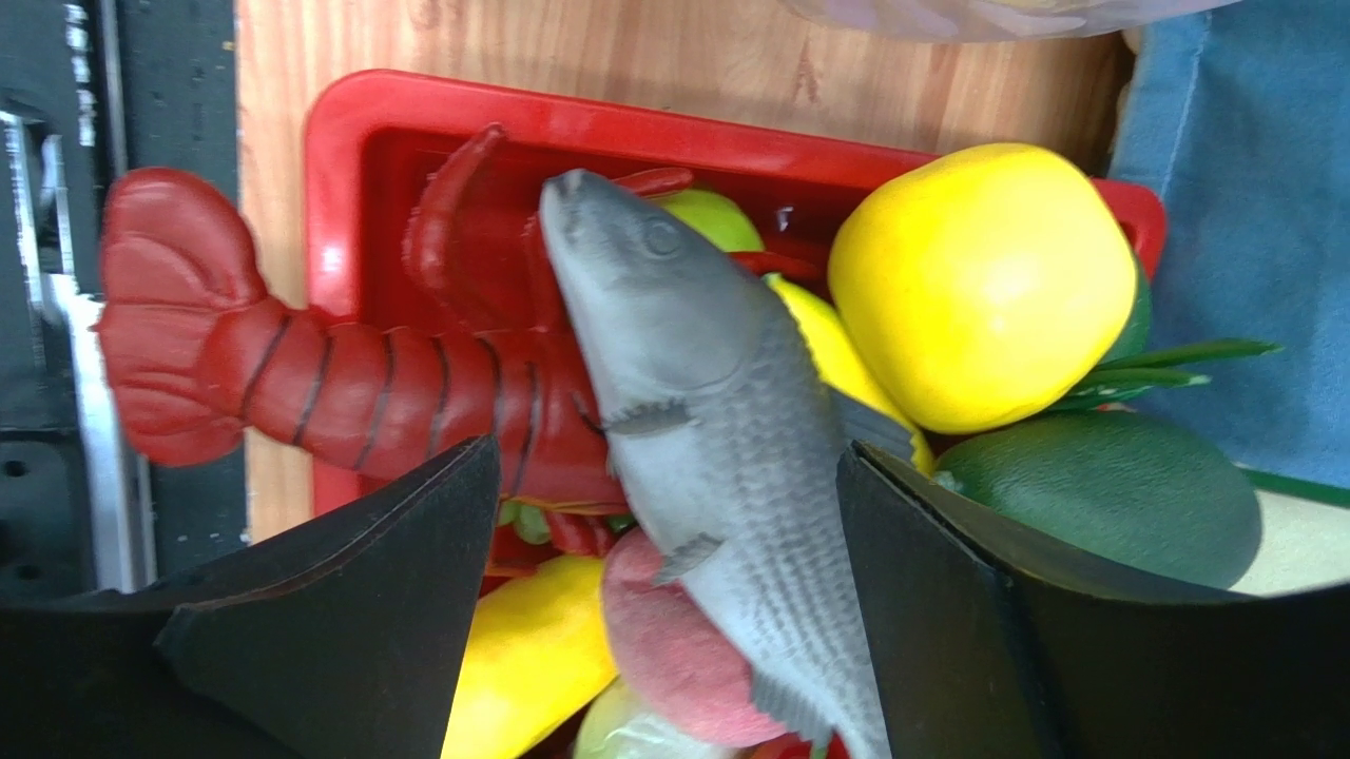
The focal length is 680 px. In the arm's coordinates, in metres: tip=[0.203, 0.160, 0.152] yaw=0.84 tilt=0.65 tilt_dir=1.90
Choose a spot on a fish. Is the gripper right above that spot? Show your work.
Fish: at (729, 428)
Going straight down, the gripper lands at: (650, 440)
Offset right in the picture ≈ 0.018 m
Offset up in the picture ≈ 0.003 m
Picture right, in the arm's axes = (cos(yaw), sin(yaw)) = (cos(0.84), sin(0.84)) = (0.667, 0.745)
Picture up, in the arm's axes = (-sin(yaw), cos(yaw)) = (-0.745, 0.667)
Move = offset right × picture right + offset up × picture up = 0.018 × (0.667, 0.745) + 0.003 × (-0.745, 0.667) = (0.010, 0.015) m
Target = tip + move = (0.203, 0.160) + (0.010, 0.015) = (0.213, 0.175) m
Distance to move = √(0.010² + 0.015²) = 0.018 m
Lined up (within 0.02 m)? 0.018 < 0.02, so yes
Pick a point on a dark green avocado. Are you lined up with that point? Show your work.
Dark green avocado: at (1109, 478)
Going straight down, the gripper lands at: (650, 440)
Offset right in the picture ≈ 0.115 m
Offset up in the picture ≈ -0.017 m
Picture right, in the arm's axes = (cos(yaw), sin(yaw)) = (cos(0.84), sin(0.84)) = (0.667, 0.745)
Picture up, in the arm's axes = (-sin(yaw), cos(yaw)) = (-0.745, 0.667)
Move = offset right × picture right + offset up × picture up = 0.115 × (0.667, 0.745) + (-0.017) × (-0.745, 0.667) = (0.089, 0.074) m
Target = tip + move = (0.203, 0.160) + (0.089, 0.074) = (0.292, 0.234) m
Distance to move = √(0.089² + 0.074²) = 0.116 m
Lined up (within 0.02 m)? 0.116 ≥ 0.02, so no
